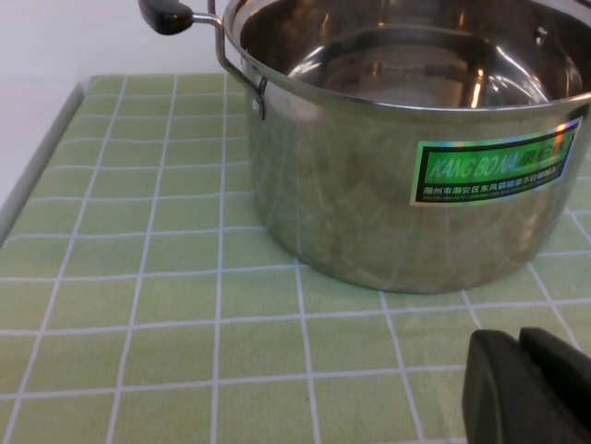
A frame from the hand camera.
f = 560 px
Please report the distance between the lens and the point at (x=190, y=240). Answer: 37.4 centimeters
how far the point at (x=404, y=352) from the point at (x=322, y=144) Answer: 12.1 centimeters
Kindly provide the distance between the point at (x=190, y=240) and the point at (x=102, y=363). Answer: 10.4 centimeters
